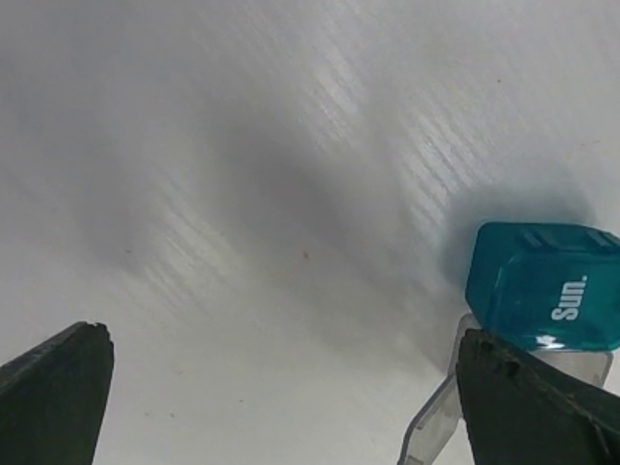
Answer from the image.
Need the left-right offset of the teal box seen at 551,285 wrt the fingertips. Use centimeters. 6.7 centimetres right
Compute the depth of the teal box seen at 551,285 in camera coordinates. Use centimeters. 15.4 centimetres
